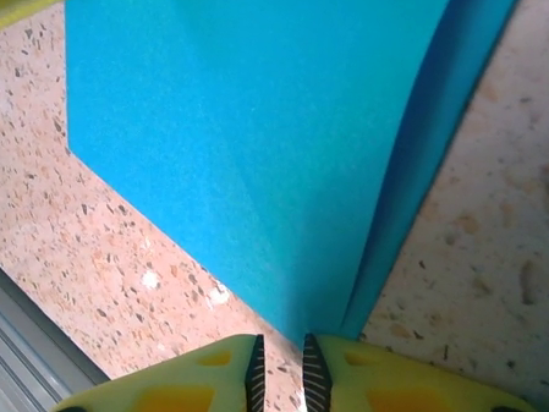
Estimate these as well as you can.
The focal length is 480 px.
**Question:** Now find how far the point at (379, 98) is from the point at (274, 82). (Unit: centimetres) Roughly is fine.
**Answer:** ~2 cm.

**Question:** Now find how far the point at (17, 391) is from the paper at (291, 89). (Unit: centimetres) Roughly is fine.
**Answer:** ~27 cm.

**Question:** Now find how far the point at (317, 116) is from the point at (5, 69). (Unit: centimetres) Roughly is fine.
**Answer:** ~12 cm.

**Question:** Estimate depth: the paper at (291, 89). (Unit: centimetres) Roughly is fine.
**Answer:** ~8 cm.

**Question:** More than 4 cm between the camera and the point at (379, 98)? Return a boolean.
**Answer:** True

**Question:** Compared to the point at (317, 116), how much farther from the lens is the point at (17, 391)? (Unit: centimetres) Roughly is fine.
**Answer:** ~20 cm.

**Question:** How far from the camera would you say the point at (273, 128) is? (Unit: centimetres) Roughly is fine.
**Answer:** ~8 cm.

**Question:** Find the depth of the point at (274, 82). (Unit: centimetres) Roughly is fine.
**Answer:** ~8 cm.

